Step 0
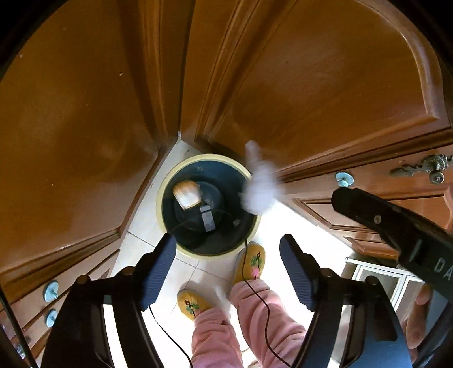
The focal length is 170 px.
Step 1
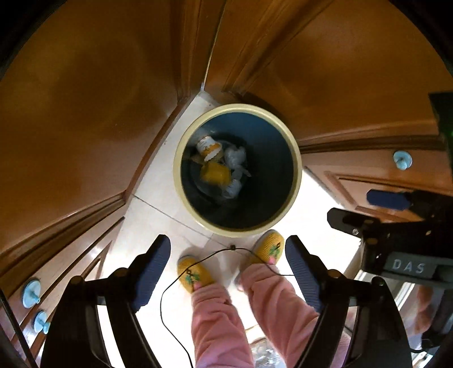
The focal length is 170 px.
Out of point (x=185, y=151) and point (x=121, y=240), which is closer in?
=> point (x=185, y=151)
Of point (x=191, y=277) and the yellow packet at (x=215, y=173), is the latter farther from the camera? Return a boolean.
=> false
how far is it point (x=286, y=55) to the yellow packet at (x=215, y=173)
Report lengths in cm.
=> 32.4 centimetres
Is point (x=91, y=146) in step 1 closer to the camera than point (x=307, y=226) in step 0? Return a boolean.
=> true
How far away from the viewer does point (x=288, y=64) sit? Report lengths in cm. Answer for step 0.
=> 15.0 centimetres
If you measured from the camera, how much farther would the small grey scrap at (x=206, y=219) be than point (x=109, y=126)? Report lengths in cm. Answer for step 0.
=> 39.3 centimetres
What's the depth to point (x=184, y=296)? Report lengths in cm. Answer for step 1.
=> 56.8 centimetres
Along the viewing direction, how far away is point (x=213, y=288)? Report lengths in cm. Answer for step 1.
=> 51.2 centimetres
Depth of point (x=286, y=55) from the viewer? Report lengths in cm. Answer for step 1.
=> 17.9 centimetres
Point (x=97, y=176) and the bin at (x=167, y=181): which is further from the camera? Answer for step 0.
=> the bin at (x=167, y=181)
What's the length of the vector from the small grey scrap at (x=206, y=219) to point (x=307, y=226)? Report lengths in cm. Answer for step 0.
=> 46.1 centimetres
